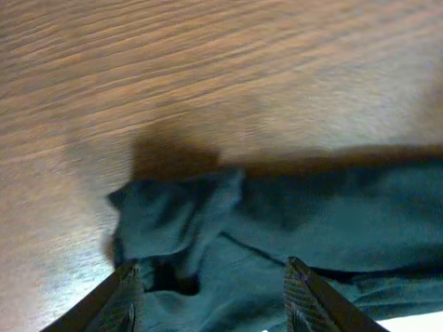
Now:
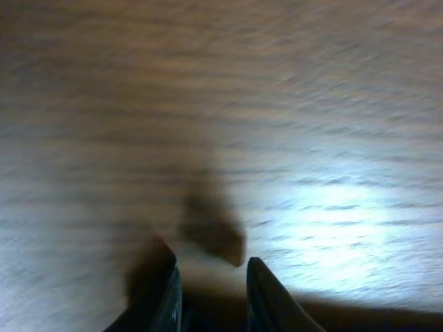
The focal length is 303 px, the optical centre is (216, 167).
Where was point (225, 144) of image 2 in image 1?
[63, 78]
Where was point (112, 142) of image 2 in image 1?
[13, 95]
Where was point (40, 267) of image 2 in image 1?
[13, 172]
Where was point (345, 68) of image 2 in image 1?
[98, 17]
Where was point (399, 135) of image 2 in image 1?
[156, 39]
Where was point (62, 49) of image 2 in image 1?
out of view
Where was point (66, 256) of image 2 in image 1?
[22, 163]
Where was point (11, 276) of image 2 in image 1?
[3, 180]
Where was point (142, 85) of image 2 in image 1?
[12, 63]
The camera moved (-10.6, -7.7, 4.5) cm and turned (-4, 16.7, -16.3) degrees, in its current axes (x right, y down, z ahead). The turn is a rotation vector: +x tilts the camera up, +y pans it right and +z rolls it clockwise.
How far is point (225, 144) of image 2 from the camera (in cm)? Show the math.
Match in image 1: (63, 78)
Lens distortion: small
Without the rotation = (63, 78) rotated by (4, -16.7, 16.3) degrees = (-31, -32)
Parallax in x = -31 − 225 = -256 px
Pixels from centre = -31 − 216 = -247 px
Depth = (focal length × move right − pixels from centre × move ahead) / parallax = (303 × (-10.6) − (-247) × 4.5) / (-256) = (-3211.8 − (-1111.5)) / (-256) = -2100.3 / (-256) = 8.2 cm
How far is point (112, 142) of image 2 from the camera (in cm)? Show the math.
Match in image 1: (13, 95)
Lens distortion: small
Without the rotation = (13, 95) rotated by (4, -16.7, 16.3) degrees = (-114, -40)
Parallax in x = -114 − 112 = -226 px
Pixels from centre = -114 − 216 = -330 px
Depth = (focal length × move right − pixels from centre × move ahead) / parallax = (303 × (-10.6) − (-330) × 4.5) / (-226) = (-3211.8 − (-1485)) / (-226) = -1726.8 / (-226) = 7.6 cm
